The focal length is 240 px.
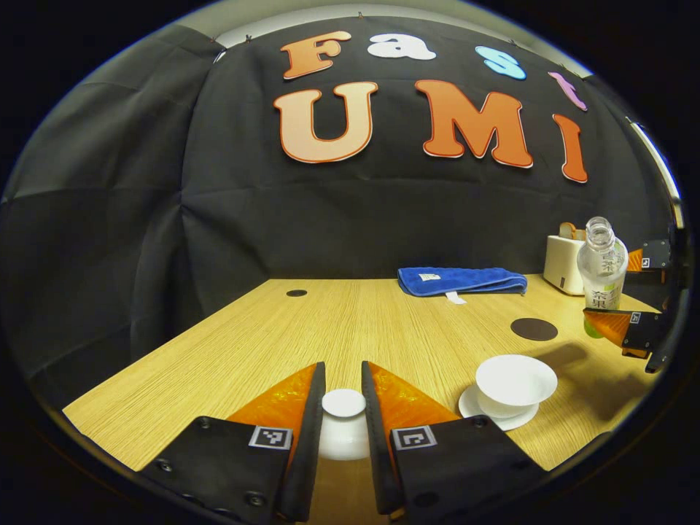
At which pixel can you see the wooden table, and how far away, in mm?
(310, 335), 376 mm

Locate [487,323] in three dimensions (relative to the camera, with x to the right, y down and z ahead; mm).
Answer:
(265, 130, 379)

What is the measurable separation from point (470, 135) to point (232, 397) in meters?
0.828

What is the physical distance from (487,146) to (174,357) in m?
0.906

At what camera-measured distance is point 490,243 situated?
617 mm

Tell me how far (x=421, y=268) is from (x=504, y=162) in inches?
18.22

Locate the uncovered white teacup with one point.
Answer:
(515, 379)

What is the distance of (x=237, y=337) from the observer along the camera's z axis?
34.9cm

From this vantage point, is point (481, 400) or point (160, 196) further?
point (160, 196)

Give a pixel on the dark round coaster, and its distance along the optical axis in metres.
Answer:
(534, 329), 0.315 metres

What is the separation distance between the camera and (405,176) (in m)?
0.599

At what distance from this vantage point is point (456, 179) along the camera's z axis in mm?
578

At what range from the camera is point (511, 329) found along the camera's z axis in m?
0.335

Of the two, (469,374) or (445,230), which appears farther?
(445,230)

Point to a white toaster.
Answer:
[562,262]

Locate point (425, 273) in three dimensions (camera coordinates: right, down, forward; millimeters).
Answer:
(222, 37, 659)

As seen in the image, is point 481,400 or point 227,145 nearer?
point 481,400

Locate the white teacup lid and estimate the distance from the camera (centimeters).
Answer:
[343,403], 9.6 centimeters

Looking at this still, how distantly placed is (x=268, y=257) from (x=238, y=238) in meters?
0.115

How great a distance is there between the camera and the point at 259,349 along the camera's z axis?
0.315 m

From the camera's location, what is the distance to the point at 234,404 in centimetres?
18.3

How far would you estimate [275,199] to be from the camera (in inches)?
24.91

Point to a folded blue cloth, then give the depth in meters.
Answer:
[462, 280], 0.582 meters
